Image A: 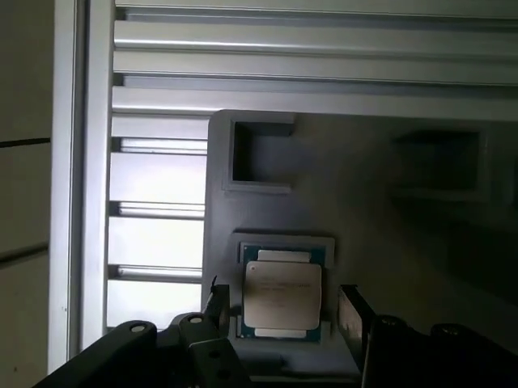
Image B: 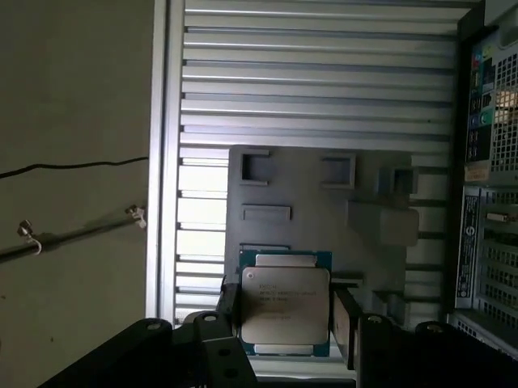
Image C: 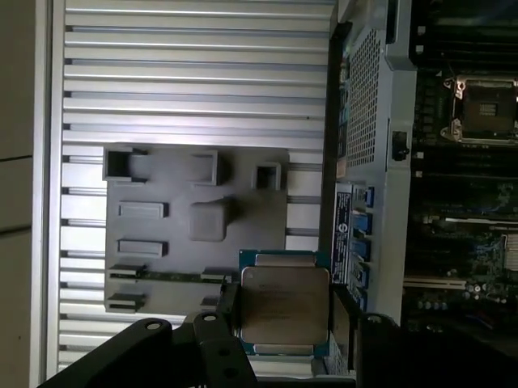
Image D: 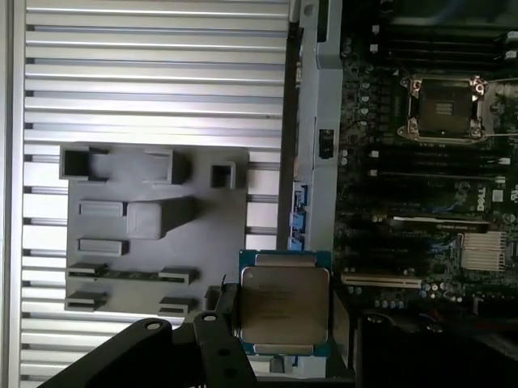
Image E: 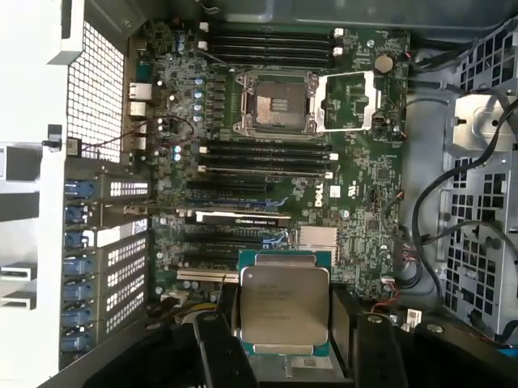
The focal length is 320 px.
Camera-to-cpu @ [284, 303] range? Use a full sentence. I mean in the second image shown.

The distance between the camera and the cpu @ [284, 303] comes out to 6 inches.

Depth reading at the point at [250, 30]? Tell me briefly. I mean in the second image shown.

The depth of the point at [250, 30] is 15 inches.

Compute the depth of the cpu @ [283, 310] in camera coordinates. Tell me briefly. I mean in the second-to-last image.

Measured from the camera, the cpu @ [283, 310] is 6 inches away.

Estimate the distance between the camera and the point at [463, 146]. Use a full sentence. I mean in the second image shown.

The z-distance from the camera to the point at [463, 146] is 14 inches.

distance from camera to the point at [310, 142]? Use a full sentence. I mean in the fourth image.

The range from the camera to the point at [310, 142] is 9 inches.

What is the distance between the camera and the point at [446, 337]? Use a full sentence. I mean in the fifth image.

The camera is separated from the point at [446, 337] by 4 inches.

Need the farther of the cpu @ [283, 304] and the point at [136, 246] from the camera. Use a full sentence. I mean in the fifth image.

Comparing how far the cpu @ [283, 304] and the point at [136, 246] are from the camera, the farther is the point at [136, 246].

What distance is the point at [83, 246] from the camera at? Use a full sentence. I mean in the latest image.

The point at [83, 246] appears at a camera distance of 10 inches.

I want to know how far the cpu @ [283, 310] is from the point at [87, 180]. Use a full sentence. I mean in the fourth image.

As the crow flies, the cpu @ [283, 310] to the point at [87, 180] is 11 inches.

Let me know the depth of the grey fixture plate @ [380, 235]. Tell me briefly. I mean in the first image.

The depth of the grey fixture plate @ [380, 235] is 7 inches.

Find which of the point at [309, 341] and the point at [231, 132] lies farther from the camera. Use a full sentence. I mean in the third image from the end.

Of the point at [309, 341] and the point at [231, 132], the more distant from the viewpoint is the point at [231, 132].

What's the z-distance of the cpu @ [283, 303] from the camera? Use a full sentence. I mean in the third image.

The distance from the camera to the cpu @ [283, 303] is 6 inches.

